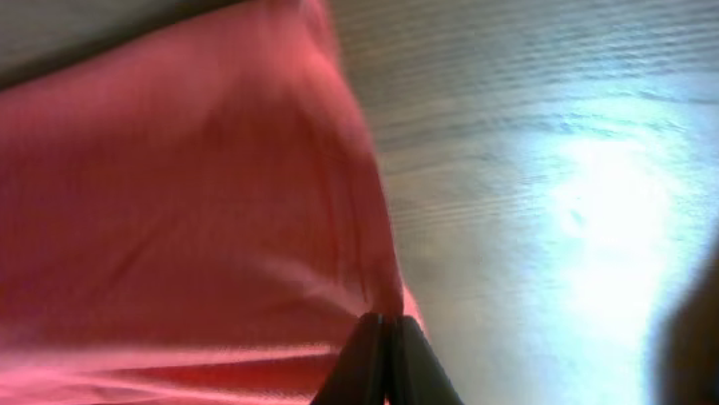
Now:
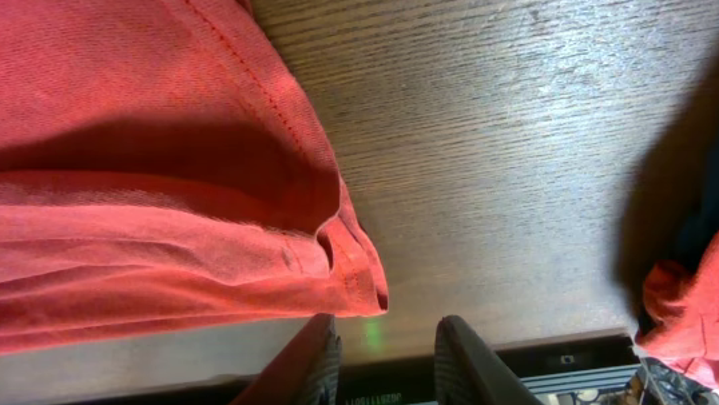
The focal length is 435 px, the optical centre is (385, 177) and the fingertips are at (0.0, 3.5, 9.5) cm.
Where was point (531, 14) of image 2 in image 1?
[572, 214]
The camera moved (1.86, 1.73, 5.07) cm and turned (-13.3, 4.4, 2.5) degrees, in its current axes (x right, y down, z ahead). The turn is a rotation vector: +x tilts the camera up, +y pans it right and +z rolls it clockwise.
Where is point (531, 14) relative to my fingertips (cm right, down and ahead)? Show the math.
Match in image 1: (572, 214)
Lens distortion: small
With the camera's turn undone = (572, 214) rotated by (13.3, -4.4, -2.5) degrees = (534, 105)
Disparity in y = 105 − 14 = 91 px
Pixels from centre = 105 − 177 = -72 px
Depth = (focal length × move down − pixels from centre × move ahead) ÷ disparity = (435 × 1.73 − (-72) × 5.07) ÷ 91 = (752.55 − (-365.04)) ÷ 91 = 1117.59 ÷ 91 = 12.3 cm
Right of the camera = (x − centre x) × depth ÷ focal length = (531 − 385) × 12.3 ÷ 435 = 4.1 cm
Down from the camera = (y − centre y) × depth ÷ focal length = (14 − 177) × 12.3 ÷ 435 = -4.6 cm
Offset = (right, down, depth) − fingertips = (4.1, -4.6, 12.3) − (0.0, 3.5, 9.5) = (4.1, -8.1, 2.8) cm
If I closed now, would that point be between the fingertips? no
